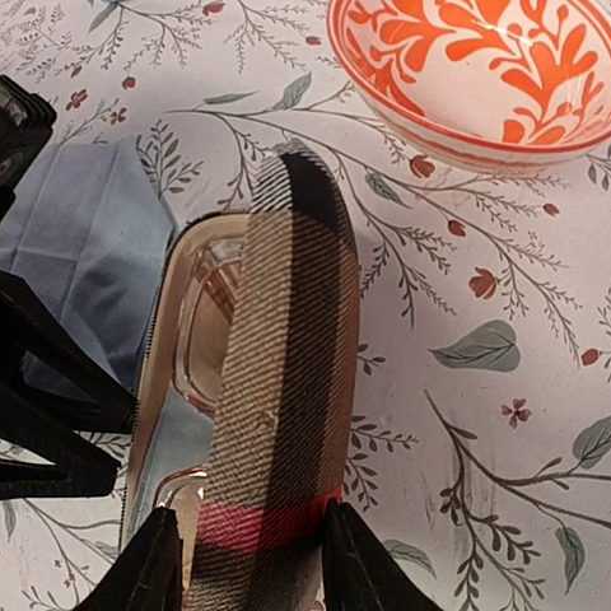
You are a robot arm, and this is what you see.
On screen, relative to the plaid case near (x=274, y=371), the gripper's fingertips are lower.
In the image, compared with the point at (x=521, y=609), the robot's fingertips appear higher.
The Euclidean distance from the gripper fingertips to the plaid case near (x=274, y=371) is 4.3 cm.
